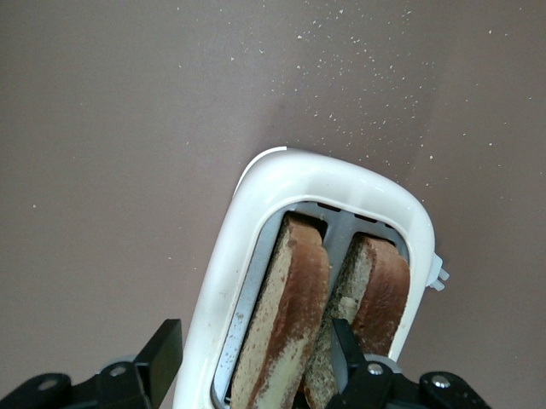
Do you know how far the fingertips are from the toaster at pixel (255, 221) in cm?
5.6

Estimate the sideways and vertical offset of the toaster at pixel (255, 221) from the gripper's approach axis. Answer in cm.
left by 0.1, up by 5.3

